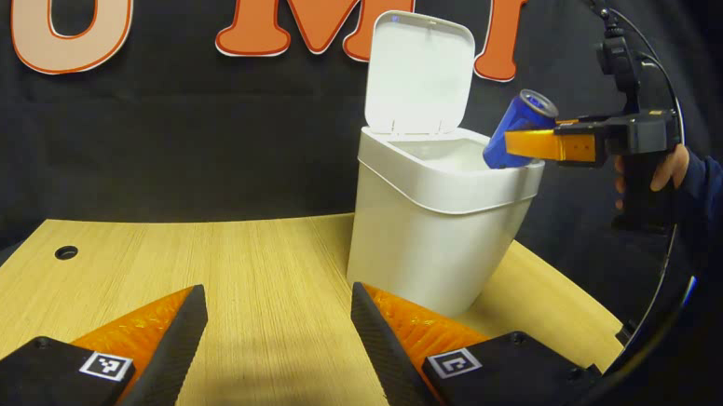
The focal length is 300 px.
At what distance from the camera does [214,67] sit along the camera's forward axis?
36.8 centimetres

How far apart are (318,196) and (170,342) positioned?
562mm

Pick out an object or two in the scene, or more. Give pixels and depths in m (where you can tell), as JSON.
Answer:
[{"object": "pale wooden table", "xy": [257, 277], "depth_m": 0.495}, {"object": "white bin", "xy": [440, 210], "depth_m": 0.297}, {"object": "blue pop can", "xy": [517, 120]}]

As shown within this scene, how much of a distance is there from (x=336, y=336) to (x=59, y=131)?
62.1cm

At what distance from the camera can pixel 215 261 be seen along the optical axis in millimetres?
502

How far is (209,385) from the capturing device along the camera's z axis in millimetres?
285

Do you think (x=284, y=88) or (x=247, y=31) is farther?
(x=284, y=88)

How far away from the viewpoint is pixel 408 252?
344 mm

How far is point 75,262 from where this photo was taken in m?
0.357

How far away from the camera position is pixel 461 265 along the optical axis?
0.362 meters

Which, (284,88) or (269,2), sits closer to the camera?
(269,2)

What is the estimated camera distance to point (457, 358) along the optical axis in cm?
8.4

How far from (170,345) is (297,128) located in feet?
1.568

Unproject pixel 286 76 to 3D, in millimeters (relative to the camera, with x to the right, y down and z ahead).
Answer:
(-114, -232, 432)

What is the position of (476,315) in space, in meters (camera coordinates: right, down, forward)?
(0.253, 0.264, 0.549)

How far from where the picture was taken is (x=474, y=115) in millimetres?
633

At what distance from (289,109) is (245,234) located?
0.311m
